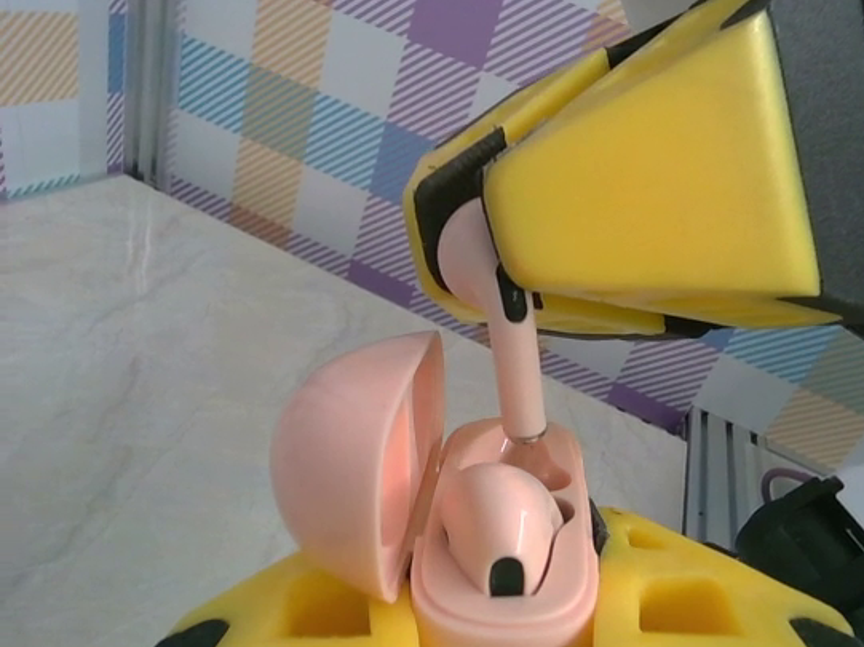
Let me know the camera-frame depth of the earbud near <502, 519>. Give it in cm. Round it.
6 centimeters
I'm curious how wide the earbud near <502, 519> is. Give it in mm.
12 millimeters
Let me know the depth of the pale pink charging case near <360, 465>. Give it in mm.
59 millimeters
